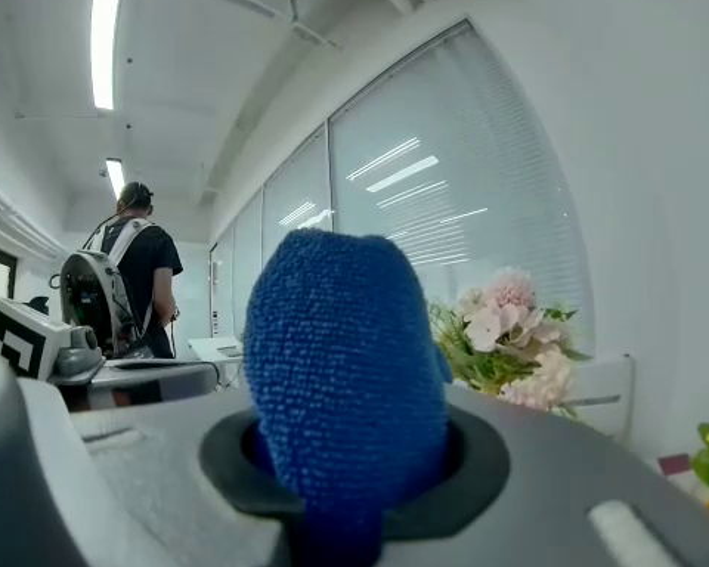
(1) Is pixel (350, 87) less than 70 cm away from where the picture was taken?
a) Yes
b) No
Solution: b) No
